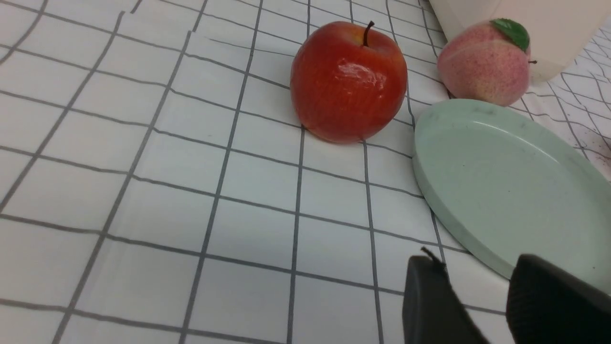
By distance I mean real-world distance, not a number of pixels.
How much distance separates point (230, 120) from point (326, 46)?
0.251 ft

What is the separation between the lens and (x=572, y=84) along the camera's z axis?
530mm

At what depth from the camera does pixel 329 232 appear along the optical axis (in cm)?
24.4

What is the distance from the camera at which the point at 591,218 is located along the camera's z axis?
33.2cm

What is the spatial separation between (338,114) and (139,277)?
0.471ft

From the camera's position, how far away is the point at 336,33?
10.30 inches

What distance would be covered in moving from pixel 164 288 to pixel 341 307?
0.09m

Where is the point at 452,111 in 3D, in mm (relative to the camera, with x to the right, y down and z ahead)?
(120, -55, 359)

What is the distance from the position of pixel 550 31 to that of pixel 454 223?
10.27 inches

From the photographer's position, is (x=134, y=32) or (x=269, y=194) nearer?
(x=269, y=194)

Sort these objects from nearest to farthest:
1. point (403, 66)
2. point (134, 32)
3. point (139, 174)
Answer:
point (139, 174)
point (403, 66)
point (134, 32)

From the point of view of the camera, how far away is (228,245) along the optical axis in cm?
21.6

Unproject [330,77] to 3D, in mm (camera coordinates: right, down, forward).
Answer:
(13, -59, 254)

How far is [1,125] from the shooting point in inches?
8.63

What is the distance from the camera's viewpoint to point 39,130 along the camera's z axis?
22.5 centimetres

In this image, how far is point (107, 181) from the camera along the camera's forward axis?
21.8cm

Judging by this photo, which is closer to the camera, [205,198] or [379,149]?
[205,198]

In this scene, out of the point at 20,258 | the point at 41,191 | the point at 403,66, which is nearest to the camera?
the point at 20,258

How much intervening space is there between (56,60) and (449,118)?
286 millimetres

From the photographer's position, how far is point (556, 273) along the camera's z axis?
10.3cm

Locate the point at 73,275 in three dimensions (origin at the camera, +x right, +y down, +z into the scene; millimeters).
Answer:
(-99, 41, 182)

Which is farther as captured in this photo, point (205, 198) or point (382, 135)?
point (382, 135)

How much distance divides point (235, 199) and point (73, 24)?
173mm
